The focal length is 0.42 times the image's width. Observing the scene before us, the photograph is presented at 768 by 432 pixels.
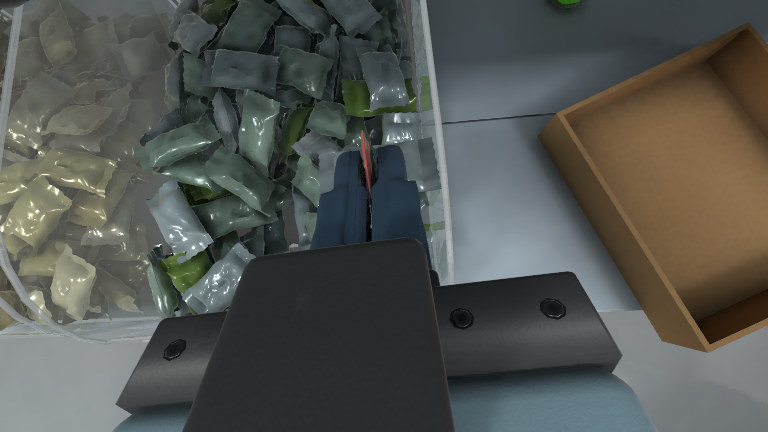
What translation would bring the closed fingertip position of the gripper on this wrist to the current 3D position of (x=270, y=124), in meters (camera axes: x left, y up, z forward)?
(0.082, 0.051, 0.101)

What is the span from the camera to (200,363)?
6.9 centimetres

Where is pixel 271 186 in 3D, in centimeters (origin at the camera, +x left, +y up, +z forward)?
(9.5, 2.5, 28.4)

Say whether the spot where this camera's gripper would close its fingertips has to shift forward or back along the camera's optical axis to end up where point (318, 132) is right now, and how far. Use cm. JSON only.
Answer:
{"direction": "forward", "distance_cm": 9.8}

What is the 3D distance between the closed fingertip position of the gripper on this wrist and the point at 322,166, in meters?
0.04

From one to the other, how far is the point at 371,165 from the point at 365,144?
0.035ft

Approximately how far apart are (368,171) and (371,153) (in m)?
0.02

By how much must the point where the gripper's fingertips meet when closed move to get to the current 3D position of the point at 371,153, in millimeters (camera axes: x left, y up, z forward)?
(1, 7, -15)

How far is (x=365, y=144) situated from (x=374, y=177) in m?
0.01

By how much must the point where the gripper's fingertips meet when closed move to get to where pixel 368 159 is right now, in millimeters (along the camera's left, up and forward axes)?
(2, 4, -19)

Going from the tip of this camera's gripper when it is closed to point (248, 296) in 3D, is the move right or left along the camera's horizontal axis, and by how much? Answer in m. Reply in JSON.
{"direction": "left", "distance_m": 0.016}

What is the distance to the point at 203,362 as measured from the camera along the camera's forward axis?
6.9 cm

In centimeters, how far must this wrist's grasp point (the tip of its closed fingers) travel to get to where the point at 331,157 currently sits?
3.7

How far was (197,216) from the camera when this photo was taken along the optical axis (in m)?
0.28

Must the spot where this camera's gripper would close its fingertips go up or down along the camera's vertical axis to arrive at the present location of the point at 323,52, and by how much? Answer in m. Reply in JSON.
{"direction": "up", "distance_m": 0.117}

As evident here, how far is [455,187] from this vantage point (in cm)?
31.7

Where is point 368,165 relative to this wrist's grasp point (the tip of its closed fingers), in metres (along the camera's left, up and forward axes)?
(0.002, 0.001, -0.023)

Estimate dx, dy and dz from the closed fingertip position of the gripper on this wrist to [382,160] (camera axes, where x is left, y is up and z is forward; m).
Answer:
(-0.004, 0.003, -0.019)

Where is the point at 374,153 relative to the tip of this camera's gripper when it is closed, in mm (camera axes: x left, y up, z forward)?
(-1, 8, -10)

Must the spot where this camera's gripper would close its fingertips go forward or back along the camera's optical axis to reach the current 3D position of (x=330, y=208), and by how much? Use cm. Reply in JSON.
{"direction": "back", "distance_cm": 3.9}
